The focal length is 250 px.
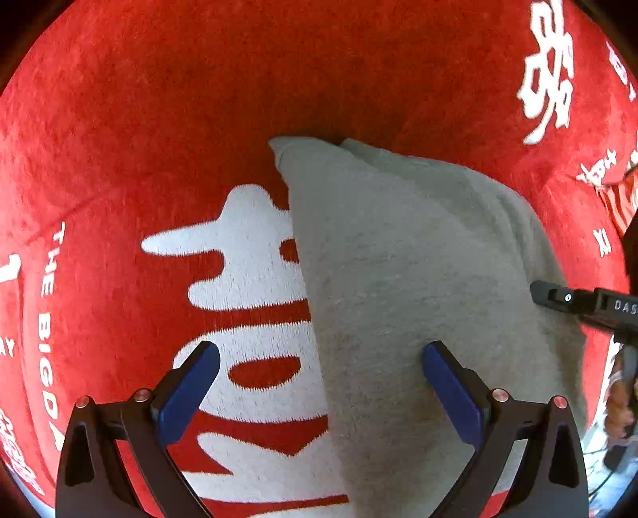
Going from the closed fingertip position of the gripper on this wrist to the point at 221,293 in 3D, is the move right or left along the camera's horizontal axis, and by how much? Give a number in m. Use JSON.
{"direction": "left", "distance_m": 0.072}

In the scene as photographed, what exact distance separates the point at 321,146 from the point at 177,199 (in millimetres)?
137

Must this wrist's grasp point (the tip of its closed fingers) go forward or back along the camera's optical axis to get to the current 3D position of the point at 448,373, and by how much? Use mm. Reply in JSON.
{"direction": "back", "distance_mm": 48}

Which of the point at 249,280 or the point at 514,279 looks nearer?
the point at 514,279

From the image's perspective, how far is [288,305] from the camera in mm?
170

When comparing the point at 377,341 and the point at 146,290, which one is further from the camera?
the point at 146,290

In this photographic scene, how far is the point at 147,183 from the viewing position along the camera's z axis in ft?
0.619

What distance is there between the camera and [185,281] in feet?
0.554

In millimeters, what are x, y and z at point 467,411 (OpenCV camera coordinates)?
(52, 51, 63)

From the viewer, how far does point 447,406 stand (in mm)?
78

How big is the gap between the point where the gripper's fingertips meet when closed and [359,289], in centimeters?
3.1

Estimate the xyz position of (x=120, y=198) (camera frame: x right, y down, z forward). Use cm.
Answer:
(-21.1, -7.1, 18.5)

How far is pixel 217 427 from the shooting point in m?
0.133

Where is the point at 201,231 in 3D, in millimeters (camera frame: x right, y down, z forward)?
(-99, -29, 184)

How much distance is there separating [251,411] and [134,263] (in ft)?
0.524

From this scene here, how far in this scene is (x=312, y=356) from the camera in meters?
0.159

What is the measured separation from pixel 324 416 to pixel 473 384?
106 millimetres

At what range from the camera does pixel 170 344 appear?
152 mm

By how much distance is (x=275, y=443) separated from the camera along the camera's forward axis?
130 millimetres

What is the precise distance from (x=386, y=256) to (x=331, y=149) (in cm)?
9.6

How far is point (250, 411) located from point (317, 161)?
180 mm

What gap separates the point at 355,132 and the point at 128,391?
0.947 feet

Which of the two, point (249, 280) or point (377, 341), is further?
point (249, 280)

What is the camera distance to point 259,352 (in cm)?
15.6

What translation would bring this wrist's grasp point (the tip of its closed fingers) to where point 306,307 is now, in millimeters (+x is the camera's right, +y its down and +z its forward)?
(-9, -5, 40)
